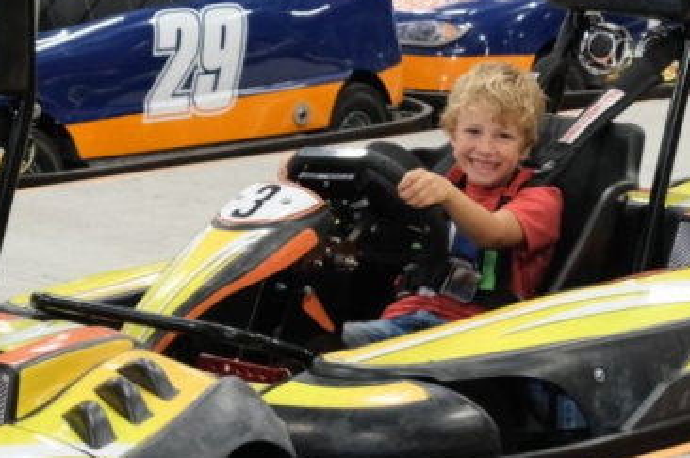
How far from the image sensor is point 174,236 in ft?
42.3

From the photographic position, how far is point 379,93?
54.1 feet

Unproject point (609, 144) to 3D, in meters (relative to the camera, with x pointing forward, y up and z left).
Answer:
(9.93, 0.15, -0.48)

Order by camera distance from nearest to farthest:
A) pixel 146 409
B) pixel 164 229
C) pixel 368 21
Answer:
pixel 146 409 < pixel 164 229 < pixel 368 21

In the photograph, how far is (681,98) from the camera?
10.3 meters

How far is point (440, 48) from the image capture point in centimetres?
1776

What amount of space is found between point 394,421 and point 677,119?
6.21ft

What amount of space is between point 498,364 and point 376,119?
25.1 feet

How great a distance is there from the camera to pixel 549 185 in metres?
9.70

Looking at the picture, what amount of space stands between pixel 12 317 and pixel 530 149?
1.93 metres

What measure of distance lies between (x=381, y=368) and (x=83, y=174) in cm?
589

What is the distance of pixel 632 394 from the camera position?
30.1 feet

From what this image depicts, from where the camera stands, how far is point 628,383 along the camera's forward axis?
30.0ft

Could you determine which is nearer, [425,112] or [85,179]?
[85,179]

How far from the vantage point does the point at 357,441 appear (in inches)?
335

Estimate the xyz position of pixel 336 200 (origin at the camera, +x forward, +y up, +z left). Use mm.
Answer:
(9242, 47, 14)

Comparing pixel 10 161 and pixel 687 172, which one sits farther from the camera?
pixel 687 172

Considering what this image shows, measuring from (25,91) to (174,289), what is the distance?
1199 millimetres

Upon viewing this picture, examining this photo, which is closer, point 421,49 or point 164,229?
point 164,229

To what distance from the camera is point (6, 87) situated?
7.83 meters

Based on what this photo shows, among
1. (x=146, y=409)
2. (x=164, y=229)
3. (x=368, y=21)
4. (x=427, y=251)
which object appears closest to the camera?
(x=146, y=409)

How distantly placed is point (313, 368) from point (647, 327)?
775mm

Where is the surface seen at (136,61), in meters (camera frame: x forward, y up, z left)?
(14.92, 0.45, 0.56)
